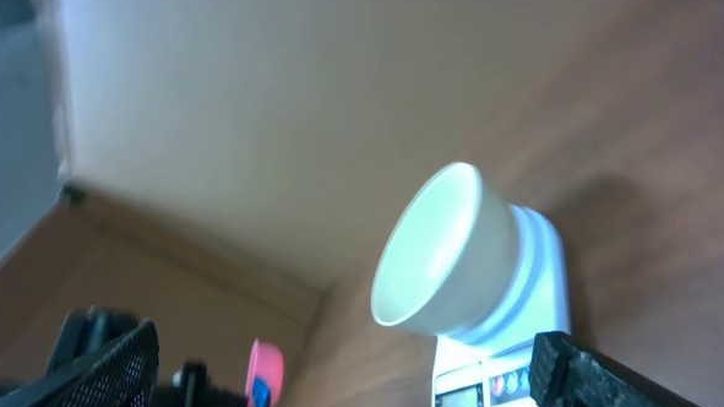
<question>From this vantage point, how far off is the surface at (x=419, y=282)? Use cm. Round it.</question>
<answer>Somewhere near 43 cm.</answer>
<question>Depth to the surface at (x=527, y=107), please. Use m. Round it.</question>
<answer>0.55 m or so.</answer>
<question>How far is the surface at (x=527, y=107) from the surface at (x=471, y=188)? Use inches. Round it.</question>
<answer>They're about 9 in apart.</answer>
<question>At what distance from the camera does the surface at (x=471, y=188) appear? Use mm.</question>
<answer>Close to 385 mm.</answer>
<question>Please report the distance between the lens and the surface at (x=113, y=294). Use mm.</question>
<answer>It's roughly 913 mm from the lens.</answer>
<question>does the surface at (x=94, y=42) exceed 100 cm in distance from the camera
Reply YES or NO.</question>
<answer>NO.</answer>
